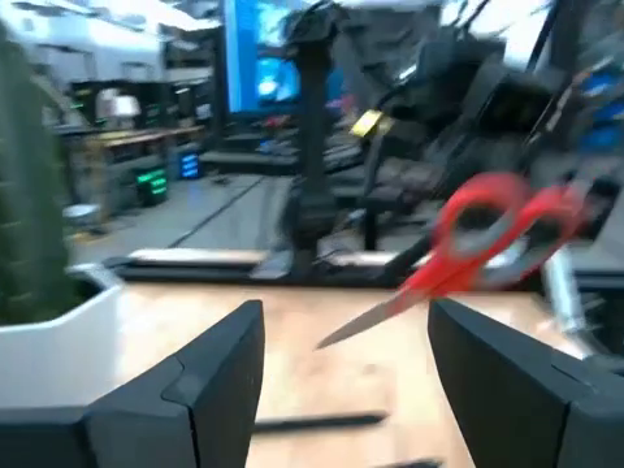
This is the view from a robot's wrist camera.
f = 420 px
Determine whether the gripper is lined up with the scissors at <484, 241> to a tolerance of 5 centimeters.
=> nope
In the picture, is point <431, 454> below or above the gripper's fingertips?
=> below
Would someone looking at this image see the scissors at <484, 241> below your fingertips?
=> nope
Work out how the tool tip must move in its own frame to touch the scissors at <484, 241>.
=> right by 8.8 centimeters, down by 2.5 centimeters, forward by 11.9 centimeters
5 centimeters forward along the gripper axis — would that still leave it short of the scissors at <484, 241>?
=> yep
